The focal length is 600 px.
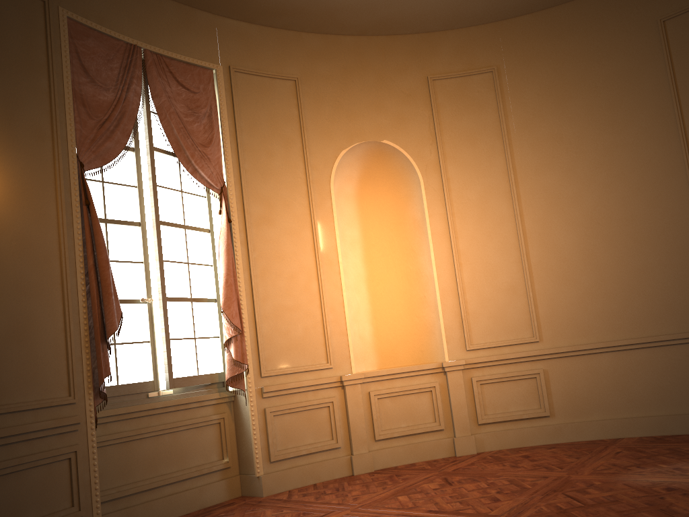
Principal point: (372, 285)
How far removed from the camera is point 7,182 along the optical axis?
3.67 m

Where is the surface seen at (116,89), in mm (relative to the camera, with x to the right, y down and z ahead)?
(-1950, -1499, 4545)

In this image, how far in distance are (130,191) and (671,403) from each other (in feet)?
16.4

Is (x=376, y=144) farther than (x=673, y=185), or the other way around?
(x=376, y=144)

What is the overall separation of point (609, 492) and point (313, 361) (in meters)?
2.67

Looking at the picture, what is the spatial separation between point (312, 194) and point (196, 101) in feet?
4.23

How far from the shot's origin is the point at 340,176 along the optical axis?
19.9 feet

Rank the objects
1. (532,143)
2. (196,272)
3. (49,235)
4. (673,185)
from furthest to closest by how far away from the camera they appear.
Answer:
(532,143) → (673,185) → (196,272) → (49,235)

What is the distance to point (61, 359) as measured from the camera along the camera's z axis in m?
3.83

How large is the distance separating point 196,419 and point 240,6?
3628mm

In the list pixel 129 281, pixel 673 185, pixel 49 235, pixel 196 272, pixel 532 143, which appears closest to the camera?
pixel 49 235

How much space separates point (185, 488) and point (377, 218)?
10.5ft

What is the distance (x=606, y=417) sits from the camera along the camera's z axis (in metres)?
5.57

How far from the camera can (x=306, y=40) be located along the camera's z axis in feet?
19.3

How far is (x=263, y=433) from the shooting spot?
5.02 metres

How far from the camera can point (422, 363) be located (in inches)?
239

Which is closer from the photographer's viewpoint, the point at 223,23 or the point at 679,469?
the point at 679,469

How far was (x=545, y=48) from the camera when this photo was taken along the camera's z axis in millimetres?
5997

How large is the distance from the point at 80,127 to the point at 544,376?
14.7ft

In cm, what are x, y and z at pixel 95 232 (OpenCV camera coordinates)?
(-191, -37, 412)

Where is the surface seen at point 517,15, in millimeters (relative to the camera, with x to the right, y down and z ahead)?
(1483, -2756, 6073)

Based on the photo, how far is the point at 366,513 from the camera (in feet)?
13.1

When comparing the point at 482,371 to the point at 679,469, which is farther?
the point at 482,371
